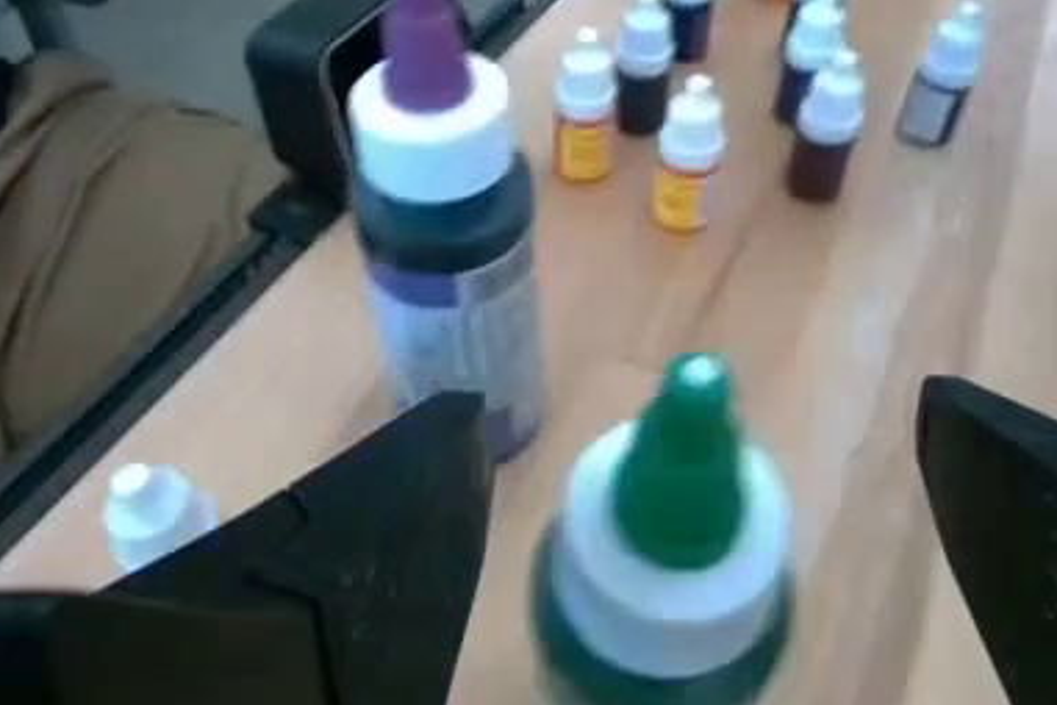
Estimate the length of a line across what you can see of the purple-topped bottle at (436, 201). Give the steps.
Real size ≈ 3.2 cm
Opposite edges: (356, 207), (531, 196)
Size in the image = √((531 − 356)² + (207 − 196)²) = 175 px
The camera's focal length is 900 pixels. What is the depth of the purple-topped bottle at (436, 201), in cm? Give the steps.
Depth = focal length × real size ÷ size in the image = 900 × 3.2 ÷ 175 = 16.5 cm
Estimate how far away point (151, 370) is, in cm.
22.9
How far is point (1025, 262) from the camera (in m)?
0.270
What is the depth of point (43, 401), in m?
0.501
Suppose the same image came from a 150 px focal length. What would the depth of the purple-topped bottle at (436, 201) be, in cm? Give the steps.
Depth = focal length × real size ÷ size in the image = 150 × 3.2 ÷ 175 = 2.7 cm
